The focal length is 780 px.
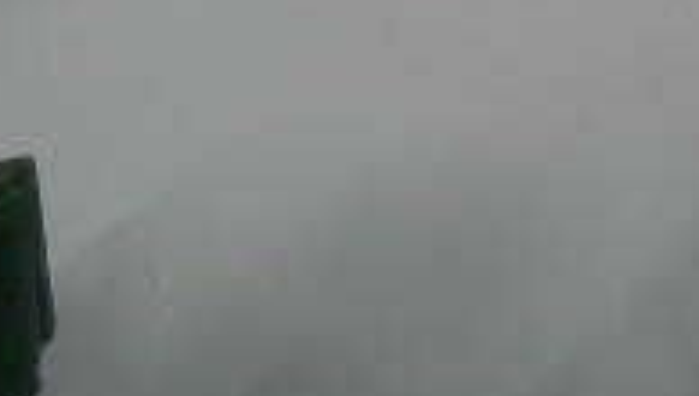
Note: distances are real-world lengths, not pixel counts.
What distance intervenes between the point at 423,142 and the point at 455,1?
0.037 metres

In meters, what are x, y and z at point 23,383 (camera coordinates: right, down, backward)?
(-0.034, 0.019, -0.083)

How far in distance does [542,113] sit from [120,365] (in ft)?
0.291

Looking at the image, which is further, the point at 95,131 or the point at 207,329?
the point at 95,131

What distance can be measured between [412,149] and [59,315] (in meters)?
0.068

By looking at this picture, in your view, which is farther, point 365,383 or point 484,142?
point 484,142

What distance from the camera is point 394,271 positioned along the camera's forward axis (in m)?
0.134

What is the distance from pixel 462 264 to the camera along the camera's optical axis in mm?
134

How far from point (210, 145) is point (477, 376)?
65 millimetres

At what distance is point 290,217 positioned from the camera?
14.1cm

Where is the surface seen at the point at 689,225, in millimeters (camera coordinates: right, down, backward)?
(60, 5, -137)

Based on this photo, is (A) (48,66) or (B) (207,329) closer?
(B) (207,329)

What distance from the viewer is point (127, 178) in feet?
0.479

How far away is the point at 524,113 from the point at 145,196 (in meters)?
0.073

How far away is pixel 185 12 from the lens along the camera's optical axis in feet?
0.547

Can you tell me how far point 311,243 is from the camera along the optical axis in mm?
138

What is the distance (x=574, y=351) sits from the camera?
0.414 feet

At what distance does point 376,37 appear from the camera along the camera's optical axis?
161 millimetres

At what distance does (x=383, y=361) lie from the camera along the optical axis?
0.415 feet

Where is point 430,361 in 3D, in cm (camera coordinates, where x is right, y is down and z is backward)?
(1.3, 2.6, -12.6)

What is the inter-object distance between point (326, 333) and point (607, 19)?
8.9cm
